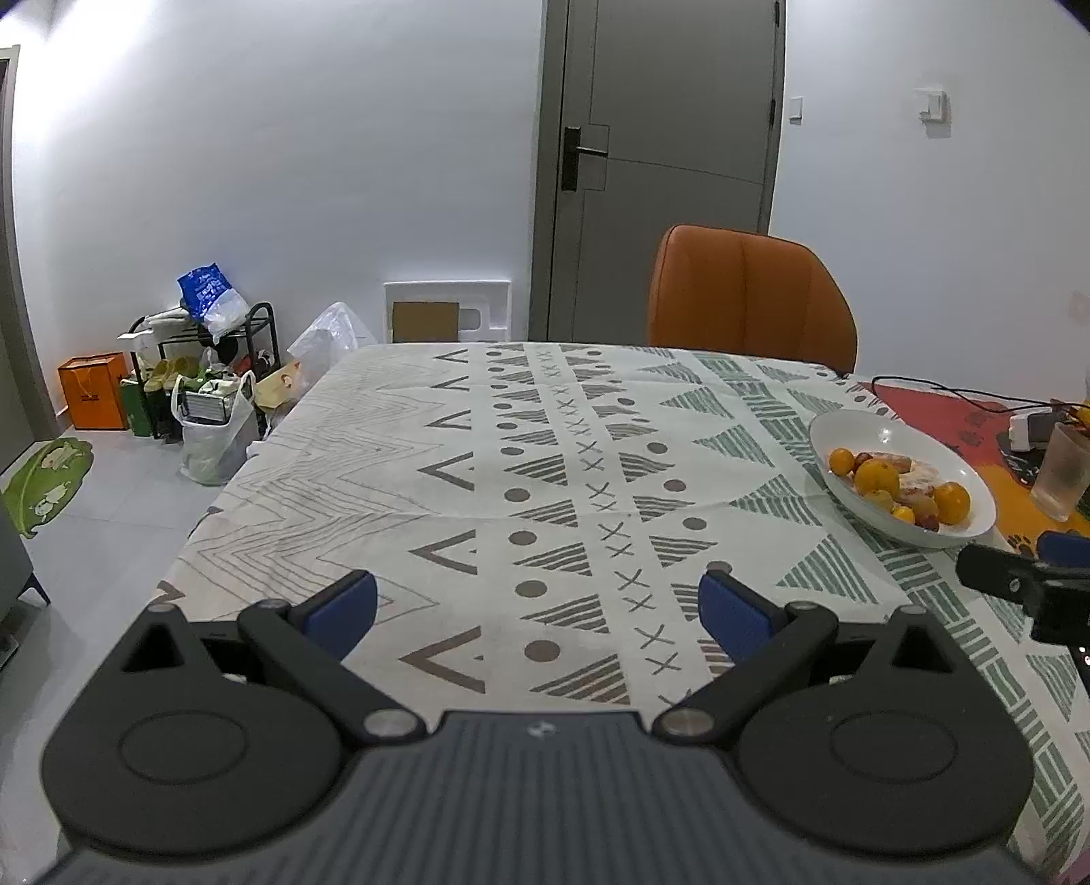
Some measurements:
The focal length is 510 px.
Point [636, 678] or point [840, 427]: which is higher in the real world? point [840, 427]
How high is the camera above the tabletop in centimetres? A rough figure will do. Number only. 22
